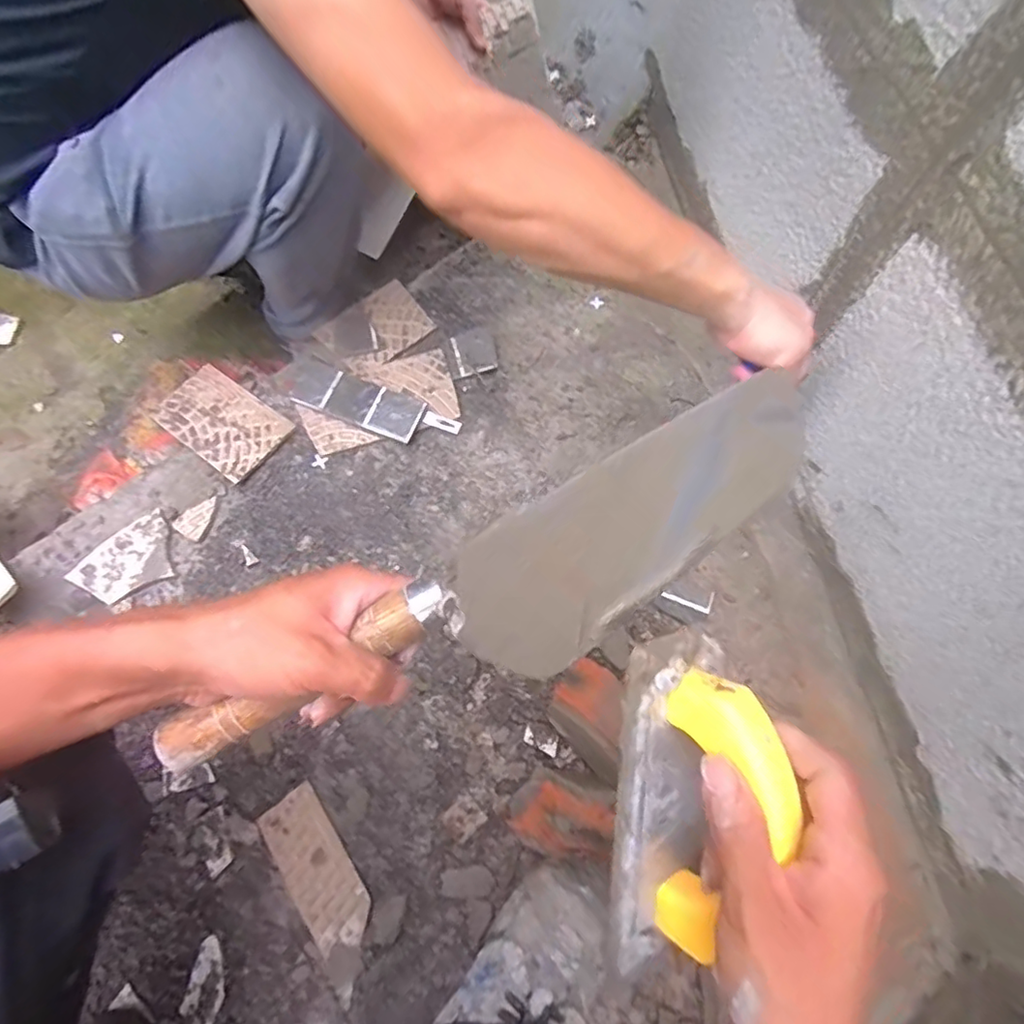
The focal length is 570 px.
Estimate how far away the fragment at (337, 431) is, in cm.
70.0
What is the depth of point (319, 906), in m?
0.52
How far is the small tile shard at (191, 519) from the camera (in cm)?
65.7
